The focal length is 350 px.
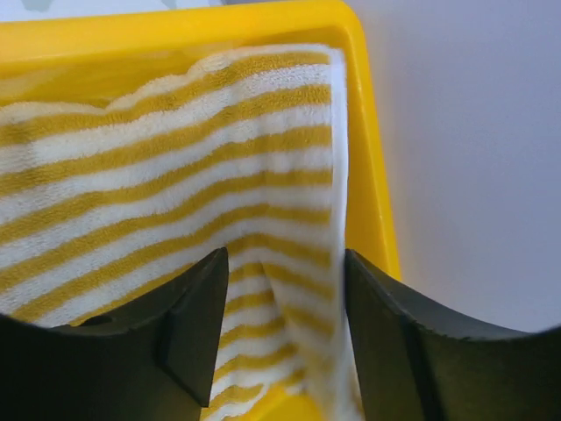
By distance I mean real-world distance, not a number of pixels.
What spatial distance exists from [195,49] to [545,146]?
0.139 metres

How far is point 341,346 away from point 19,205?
0.139 metres

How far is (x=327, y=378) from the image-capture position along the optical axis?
161mm

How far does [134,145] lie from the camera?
14.5 cm

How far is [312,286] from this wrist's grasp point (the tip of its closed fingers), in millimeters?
21

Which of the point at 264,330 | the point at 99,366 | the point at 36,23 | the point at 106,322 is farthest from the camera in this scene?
the point at 264,330

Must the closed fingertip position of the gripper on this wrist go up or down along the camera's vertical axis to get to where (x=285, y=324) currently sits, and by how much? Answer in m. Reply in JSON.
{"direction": "down", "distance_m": 0.043}

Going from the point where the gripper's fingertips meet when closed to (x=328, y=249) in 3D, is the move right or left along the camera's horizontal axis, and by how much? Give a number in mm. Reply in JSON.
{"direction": "right", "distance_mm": 18}

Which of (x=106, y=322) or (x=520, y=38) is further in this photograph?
(x=520, y=38)

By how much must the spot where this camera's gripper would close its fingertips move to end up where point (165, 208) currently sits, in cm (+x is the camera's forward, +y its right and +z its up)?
(0.9, -5.5, 2.1)

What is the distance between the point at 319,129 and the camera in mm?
138

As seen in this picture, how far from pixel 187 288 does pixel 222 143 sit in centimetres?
8.5

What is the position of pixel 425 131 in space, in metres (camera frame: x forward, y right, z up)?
(0.168, 0.067, 0.041)

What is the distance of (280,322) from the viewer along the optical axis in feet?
0.640

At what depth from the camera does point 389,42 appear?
6.50 inches

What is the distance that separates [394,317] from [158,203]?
118 millimetres

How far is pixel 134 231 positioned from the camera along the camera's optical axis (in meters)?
0.153

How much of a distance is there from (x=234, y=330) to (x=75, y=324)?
7.8cm

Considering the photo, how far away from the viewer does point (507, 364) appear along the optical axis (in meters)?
0.043

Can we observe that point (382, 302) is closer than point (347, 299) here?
Yes

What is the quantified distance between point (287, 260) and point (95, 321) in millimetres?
105

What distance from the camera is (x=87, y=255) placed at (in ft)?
0.468

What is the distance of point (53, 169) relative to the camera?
130 mm

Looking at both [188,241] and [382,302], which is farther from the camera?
[188,241]

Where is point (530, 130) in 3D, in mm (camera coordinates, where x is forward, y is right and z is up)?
(133, 95, 33)

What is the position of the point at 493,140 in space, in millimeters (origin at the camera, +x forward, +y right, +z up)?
(145, 87, 32)

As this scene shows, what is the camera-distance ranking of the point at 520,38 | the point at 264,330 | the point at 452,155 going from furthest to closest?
the point at 264,330 → the point at 452,155 → the point at 520,38
